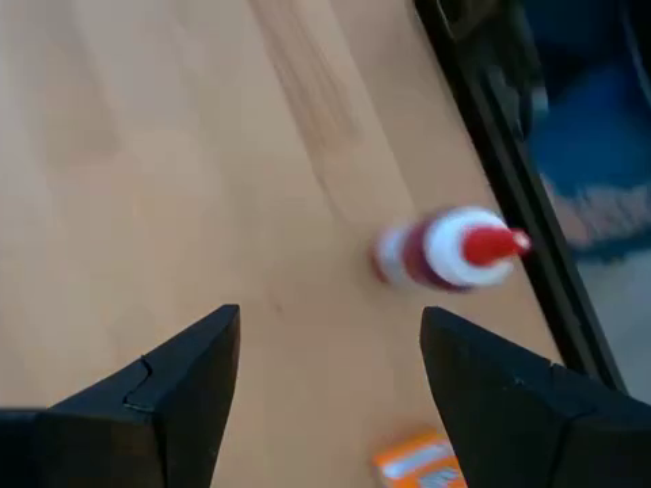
is the point at (194, 98) nearer to camera compared to the red-capped bottle at (448, 254)
Reply YES or NO.
=> NO
From the camera's point of view, is the point at (467, 350) more than 50 millimeters away? Reply YES or NO.
=> YES
is the point at (221, 232) closer than 100 millimeters to the camera
Reply YES or NO.
=> NO
closer one? the point at (126, 389) / the point at (140, 349)
=> point at (126, 389)
Tell me the distance from the viewpoint to the point at (331, 407). In mm, please. A rough figure will do.
=> 245
Give me the depth of the point at (44, 362). In mm, please. A rough figure will do.
=> 223
Estimate the distance that separates the point at (221, 232) and the red-capped bottle at (448, 254). In mm, please. A rough figure will do.
=> 130
